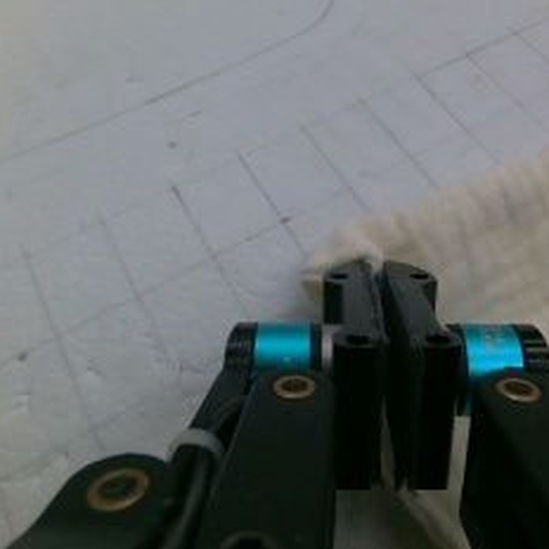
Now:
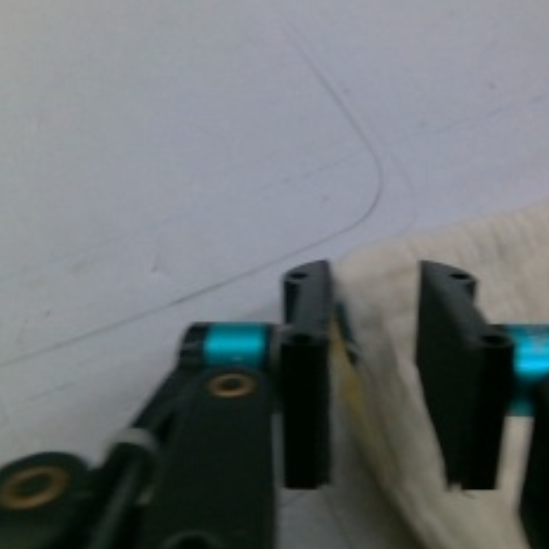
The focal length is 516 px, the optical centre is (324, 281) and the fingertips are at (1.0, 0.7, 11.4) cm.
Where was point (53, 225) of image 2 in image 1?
[37, 55]
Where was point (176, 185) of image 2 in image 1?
[143, 15]
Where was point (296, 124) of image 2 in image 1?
out of view
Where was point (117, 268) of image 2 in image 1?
[96, 81]
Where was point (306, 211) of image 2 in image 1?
[264, 23]
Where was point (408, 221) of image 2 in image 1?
[358, 18]
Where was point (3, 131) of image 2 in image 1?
out of view
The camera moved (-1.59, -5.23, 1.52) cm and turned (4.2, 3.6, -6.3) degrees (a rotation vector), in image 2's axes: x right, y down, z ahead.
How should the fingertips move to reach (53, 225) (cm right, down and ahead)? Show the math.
Same point in image 1: (37, 55)
Lens distortion: small
Corrected for the turn = (37, 55) rotated by (-4.2, -3.6, 6.3) degrees = (28, 60)
Shift in y = 60 - 225 = -165 px
Pixels from centre = 60 - 281 = -221 px
Depth = (focal length × move down - pixels from centre × move ahead) / shift = (516 × (-5.23) - (-221) × 1.52) / (-165) = (-2698.68 - (-335.92)) / (-165) = -2362.76 / (-165) = 14.3 cm
Right of the camera = (x - centre x) × depth / focal length = (53 - 324) × 14.3 / 516 = -7.5 cm
Down from the camera = (y - centre y) × depth / focal length = (225 - 281) × 14.3 / 516 = -1.6 cm
From the fingertips = (right, down, depth) - fingertips = (-7.5, -1.6, 14.3) - (1.0, 0.7, 11.4) = (-8.5, -2.3, 2.9) cm
Between the fingers? no
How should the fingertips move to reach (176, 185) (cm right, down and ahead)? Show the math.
Same point in image 1: (143, 15)
Lens distortion: small
Corrected for the turn = (143, 15) rotated by (-4.2, -3.6, 6.3) degrees = (141, 36)
Shift in y = 36 - 185 = -149 px
Pixels from centre = 36 - 281 = -245 px
Depth = (focal length × move down - pixels from centre × move ahead) / shift = (516 × (-5.23) - (-245) × 1.52) / (-149) = (-2698.68 - (-372.4)) / (-149) = -2326.28 / (-149) = 15.6 cm
Right of the camera = (x - centre x) × depth / focal length = (176 - 324) × 15.6 / 516 = -4.5 cm
Down from the camera = (y - centre y) × depth / focal length = (185 - 281) × 15.6 / 516 = -2.9 cm
From the fingertips = (right, down, depth) - fingertips = (-4.5, -2.9, 15.6) - (1.0, 0.7, 11.4) = (-5.5, -3.6, 4.2) cm
Between the fingers? no
